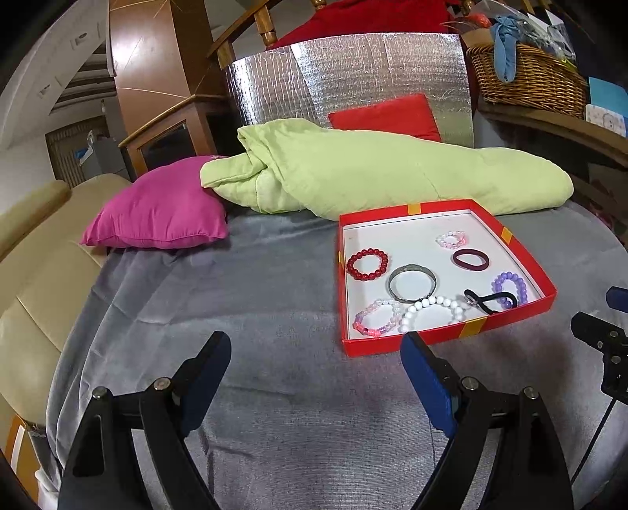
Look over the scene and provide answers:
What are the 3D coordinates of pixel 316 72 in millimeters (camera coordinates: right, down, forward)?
(13, -787, 726)

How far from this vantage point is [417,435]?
5.95 inches

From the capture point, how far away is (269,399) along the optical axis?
0.695ft

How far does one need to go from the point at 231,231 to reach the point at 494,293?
0.519 metres

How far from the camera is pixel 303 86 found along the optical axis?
30.37 inches

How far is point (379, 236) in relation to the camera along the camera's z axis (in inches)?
15.42

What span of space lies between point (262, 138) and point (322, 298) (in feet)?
1.186

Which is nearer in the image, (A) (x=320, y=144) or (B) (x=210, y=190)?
(A) (x=320, y=144)

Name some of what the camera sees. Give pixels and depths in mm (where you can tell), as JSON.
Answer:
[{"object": "pink bead bracelet", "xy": [376, 317]}, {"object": "shallow red box", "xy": [451, 337], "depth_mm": 212}, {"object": "beige sofa", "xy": [31, 274]}, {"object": "metal bangle", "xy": [411, 283]}, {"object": "magenta pillow", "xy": [157, 208], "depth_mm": 449}, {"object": "red bead bracelet", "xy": [367, 264]}]

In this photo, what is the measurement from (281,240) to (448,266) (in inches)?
12.83

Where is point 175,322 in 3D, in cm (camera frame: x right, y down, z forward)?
(-22.5, 8.7, 34.1)

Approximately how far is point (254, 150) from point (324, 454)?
0.518m

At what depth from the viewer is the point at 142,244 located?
1.498ft

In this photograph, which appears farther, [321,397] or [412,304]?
[412,304]

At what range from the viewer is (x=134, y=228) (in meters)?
0.429

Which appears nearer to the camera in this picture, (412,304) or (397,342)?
(397,342)

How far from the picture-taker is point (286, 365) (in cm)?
24.2

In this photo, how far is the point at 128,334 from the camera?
1.144 feet
